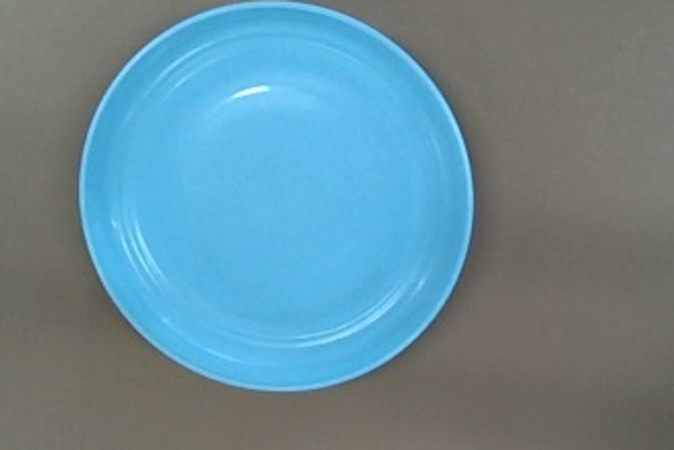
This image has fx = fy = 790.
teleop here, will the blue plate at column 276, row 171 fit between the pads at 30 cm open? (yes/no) Yes.
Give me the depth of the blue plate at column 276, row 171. Approximately 411 mm.
